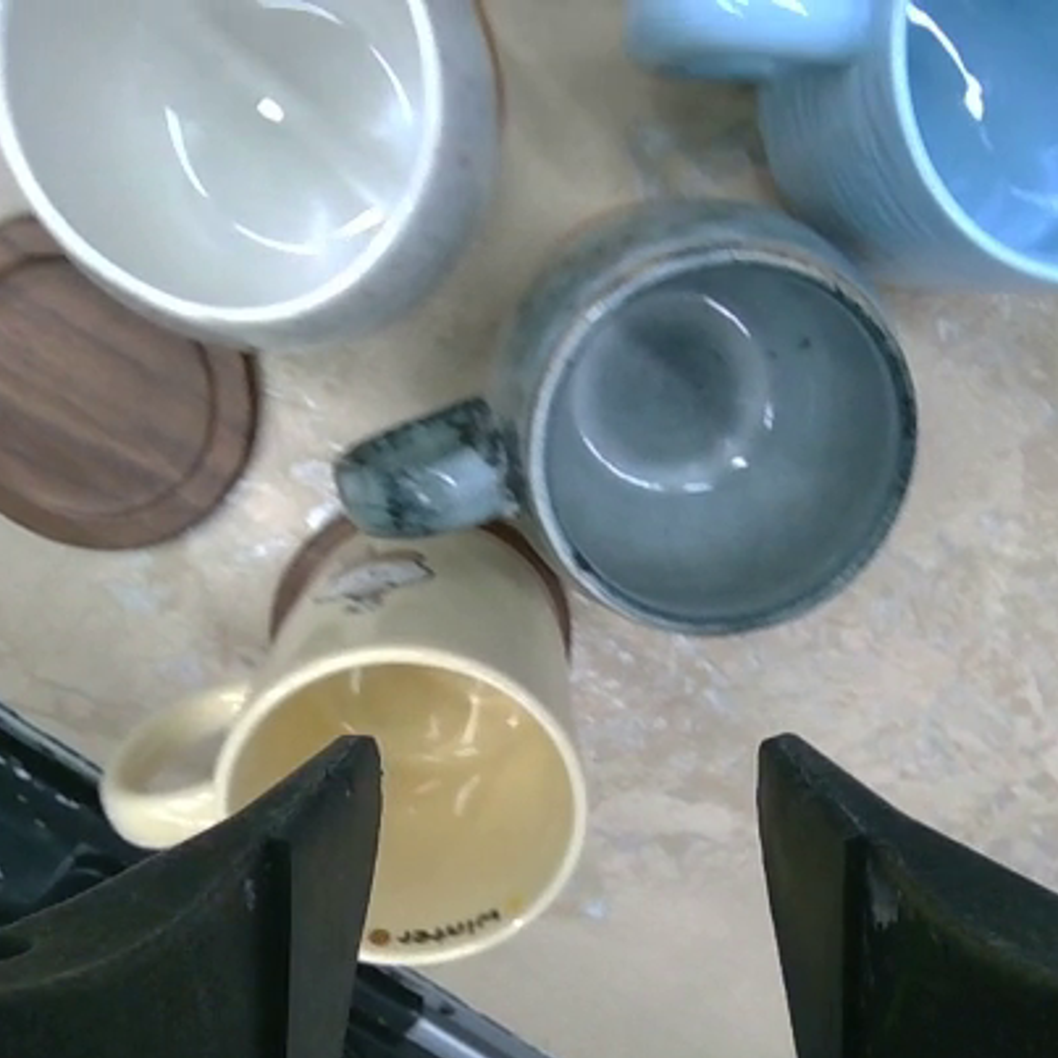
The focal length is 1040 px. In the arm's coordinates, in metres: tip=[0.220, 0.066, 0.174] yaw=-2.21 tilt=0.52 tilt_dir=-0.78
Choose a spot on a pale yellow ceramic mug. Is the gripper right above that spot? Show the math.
Pale yellow ceramic mug: pixel (421, 644)
Where the gripper would land: (527, 488)
Error right in the picture ≈ -0.026 m
Error up in the picture ≈ -0.009 m
Picture right, in the arm's axes = (cos(yaw), sin(yaw)) = (cos(-2.21), sin(-2.21)) = (-0.597, -0.803)
Picture up, in the arm's axes = (-sin(yaw), cos(yaw)) = (0.803, -0.597)
Move = error right × picture right + error up × picture up = -0.026 × (-0.597, -0.803) + (-0.009) × (0.803, -0.597) = (0.008, 0.026) m
New position = tip + move = (0.220, 0.066) + (0.008, 0.026) = (0.228, 0.092) m
Length of the move = √(0.008² + 0.026²) = 0.027 m
Lined up (within 0.02 m)? 0.027 ≥ 0.02, so no
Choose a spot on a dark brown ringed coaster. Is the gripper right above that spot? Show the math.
Dark brown ringed coaster: pixel (90, 421)
Where the gripper would land: (527, 488)
Error right in the picture ≈ -0.119 m
Error up in the picture ≈ 0.023 m
Picture right, in the arm's axes = (cos(yaw), sin(yaw)) = (cos(-2.21), sin(-2.21)) = (-0.597, -0.803)
Picture up, in the arm's axes = (-sin(yaw), cos(yaw)) = (0.803, -0.597)
Move = error right × picture right + error up × picture up = -0.119 × (-0.597, -0.803) + 0.023 × (0.803, -0.597) = (0.090, 0.082) m
New position = tip + move = (0.220, 0.066) + (0.090, 0.082) = (0.310, 0.148) m
Length of the move = √(0.090² + 0.082²) = 0.122 m
Lined up (within 0.02 m)? 0.122 ≥ 0.02, so no
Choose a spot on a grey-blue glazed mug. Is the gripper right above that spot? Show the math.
Grey-blue glazed mug: pixel (691, 421)
Where the gripper would land: (527, 488)
Error right in the picture ≈ 0.045 m
Error up in the picture ≈ 0.021 m
Picture right, in the arm's axes = (cos(yaw), sin(yaw)) = (cos(-2.21), sin(-2.21)) = (-0.597, -0.803)
Picture up, in the arm's axes = (-sin(yaw), cos(yaw)) = (0.803, -0.597)
Move = error right × picture right + error up × picture up = 0.045 × (-0.597, -0.803) + 0.021 × (0.803, -0.597) = (-0.010, -0.049) m
New position = tip + move = (0.220, 0.066) + (-0.010, -0.049) = (0.210, 0.017) m
Length of the move = √((-0.010)² + (-0.049)²) = 0.050 m
Lined up (within 0.02 m)? 0.050 ≥ 0.02, so no
